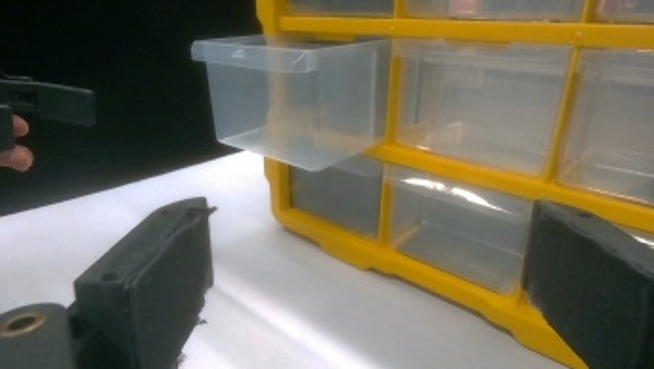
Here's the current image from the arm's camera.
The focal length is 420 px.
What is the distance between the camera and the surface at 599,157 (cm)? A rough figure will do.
It's 24 cm away.
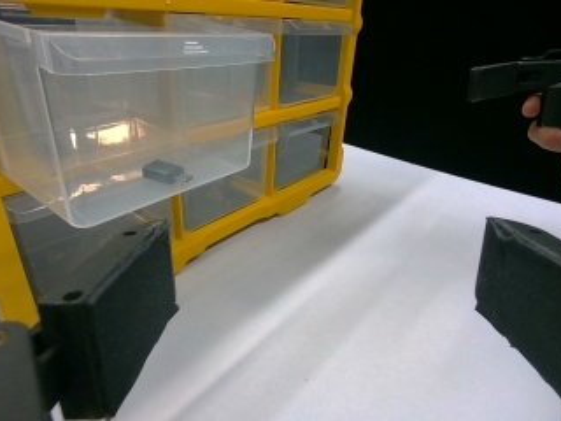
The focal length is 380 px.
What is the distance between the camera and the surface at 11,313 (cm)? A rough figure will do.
It's 24 cm away.
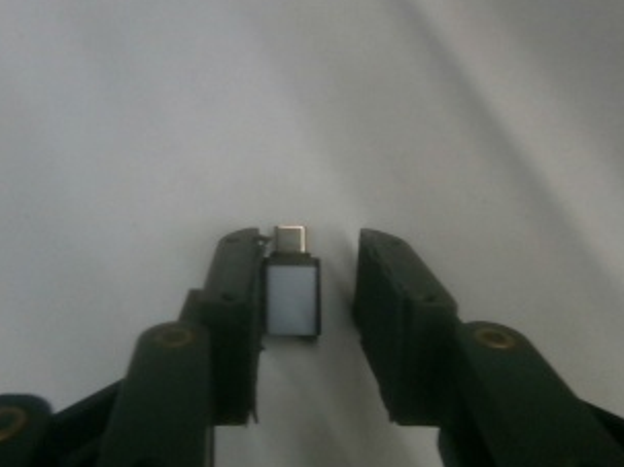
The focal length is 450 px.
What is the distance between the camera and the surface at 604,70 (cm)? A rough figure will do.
It's 13 cm away.
